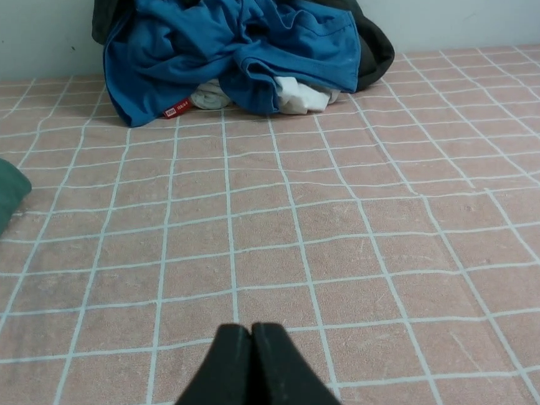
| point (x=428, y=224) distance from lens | 0.419 m |
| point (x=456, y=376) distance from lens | 0.300 m |
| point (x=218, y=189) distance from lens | 0.468 m |
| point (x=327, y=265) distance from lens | 0.379 m |
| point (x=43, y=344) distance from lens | 0.321 m |
